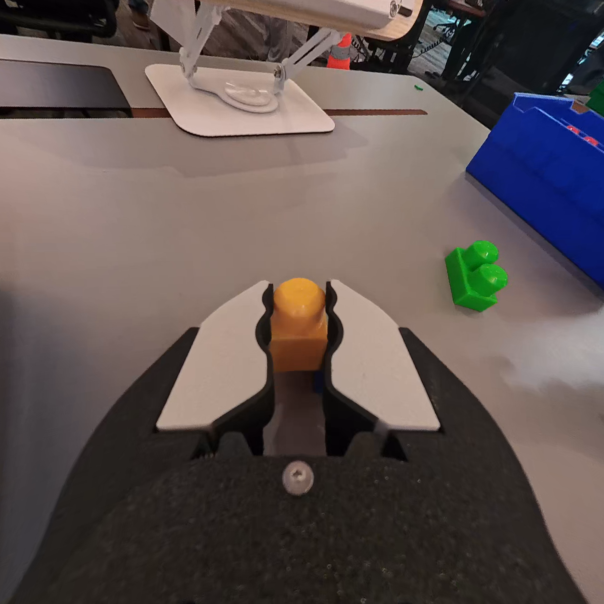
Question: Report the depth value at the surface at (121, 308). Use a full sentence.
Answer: Along the camera's viewing axis, the surface at (121, 308) is 6.6 inches out.

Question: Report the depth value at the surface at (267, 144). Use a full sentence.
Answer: Along the camera's viewing axis, the surface at (267, 144) is 12.4 inches out.

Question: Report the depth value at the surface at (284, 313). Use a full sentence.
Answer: Along the camera's viewing axis, the surface at (284, 313) is 4.8 inches out.

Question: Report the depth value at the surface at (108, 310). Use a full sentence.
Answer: Along the camera's viewing axis, the surface at (108, 310) is 6.5 inches out.

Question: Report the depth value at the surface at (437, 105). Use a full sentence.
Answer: Along the camera's viewing axis, the surface at (437, 105) is 22.3 inches out.

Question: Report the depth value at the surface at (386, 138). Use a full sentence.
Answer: Along the camera's viewing axis, the surface at (386, 138) is 16.1 inches out.

